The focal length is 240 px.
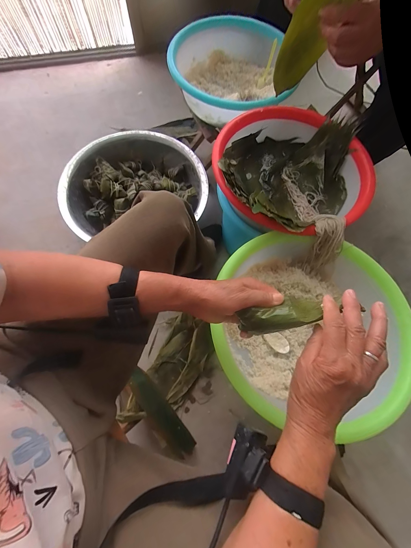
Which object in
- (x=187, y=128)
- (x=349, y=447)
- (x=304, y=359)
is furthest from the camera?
(x=187, y=128)

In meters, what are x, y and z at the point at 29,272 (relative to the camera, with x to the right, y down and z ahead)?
(-0.191, -0.002, 0.265)

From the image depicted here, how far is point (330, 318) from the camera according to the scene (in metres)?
0.280

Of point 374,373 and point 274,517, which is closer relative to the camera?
point 274,517

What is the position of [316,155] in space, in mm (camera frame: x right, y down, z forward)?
(306, -325, 672)

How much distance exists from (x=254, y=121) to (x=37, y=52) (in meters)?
1.445

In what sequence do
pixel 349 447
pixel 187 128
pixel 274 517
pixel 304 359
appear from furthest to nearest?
pixel 187 128, pixel 349 447, pixel 304 359, pixel 274 517

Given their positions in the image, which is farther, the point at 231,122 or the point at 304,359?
the point at 231,122

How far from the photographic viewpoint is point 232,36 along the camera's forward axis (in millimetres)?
765

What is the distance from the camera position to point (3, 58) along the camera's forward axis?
1293 mm

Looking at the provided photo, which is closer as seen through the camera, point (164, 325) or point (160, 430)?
point (160, 430)

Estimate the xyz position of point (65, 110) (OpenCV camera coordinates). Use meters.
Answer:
(-0.662, -0.774, 1.155)

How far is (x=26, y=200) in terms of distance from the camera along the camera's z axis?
933 millimetres

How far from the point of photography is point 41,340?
0.333 metres

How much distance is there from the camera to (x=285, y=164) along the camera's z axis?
0.672 metres

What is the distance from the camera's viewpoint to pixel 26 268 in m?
0.264

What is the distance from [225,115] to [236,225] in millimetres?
313

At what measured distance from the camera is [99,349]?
0.369 meters

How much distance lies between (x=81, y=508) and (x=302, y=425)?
24.1 centimetres

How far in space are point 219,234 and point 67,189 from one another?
1.743 ft

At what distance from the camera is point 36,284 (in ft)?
0.884

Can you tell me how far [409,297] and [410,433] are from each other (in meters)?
0.433

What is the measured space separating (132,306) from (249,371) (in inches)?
12.20
